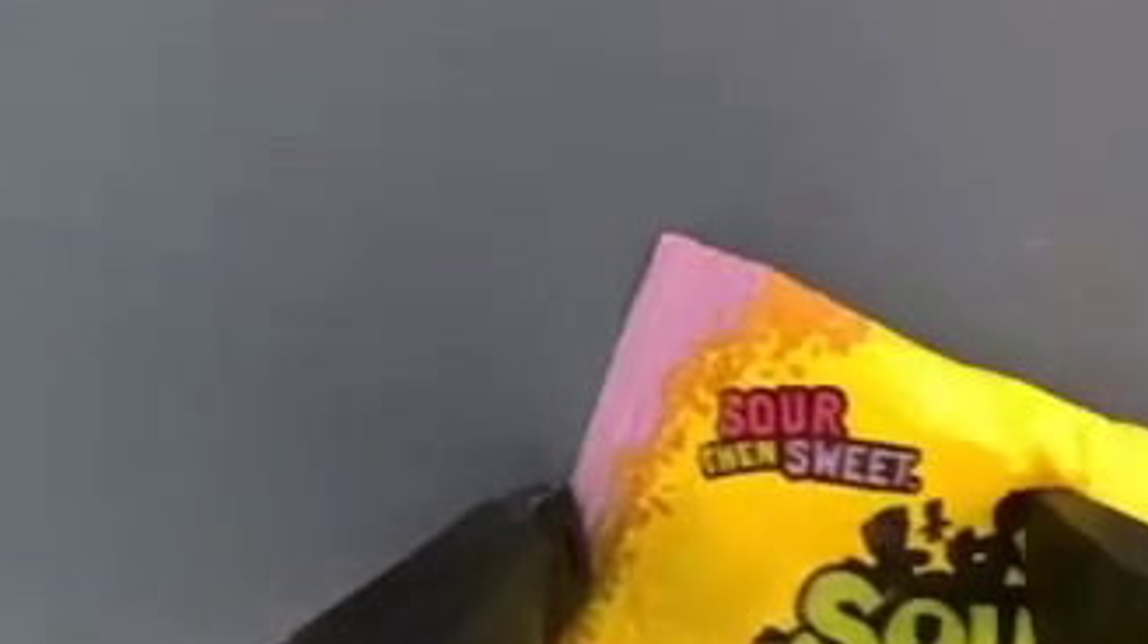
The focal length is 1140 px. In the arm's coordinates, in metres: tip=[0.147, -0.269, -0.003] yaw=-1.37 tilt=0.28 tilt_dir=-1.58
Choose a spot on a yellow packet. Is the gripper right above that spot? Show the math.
Yellow packet: pixel (698, 414)
Spot straight below the gripper: (775, 552)
Error right in the picture ≈ -0.010 m
Error up in the picture ≈ 0.018 m
Picture right, in the arm's axes = (cos(yaw), sin(yaw)) = (cos(-1.37), sin(-1.37)) = (0.199, -0.980)
Picture up, in the arm's axes = (-sin(yaw), cos(yaw)) = (0.980, 0.199)
Move = error right × picture right + error up × picture up = -0.010 × (0.199, -0.980) + 0.018 × (0.980, 0.199) = (0.016, 0.013) m
Target = tip + move = (0.147, -0.269) + (0.016, 0.013) = (0.163, -0.256) m
Length of the move = √(0.016² + 0.013²) = 0.021 m
Lined up (within 0.02 m)? 0.021 ≥ 0.02, so no
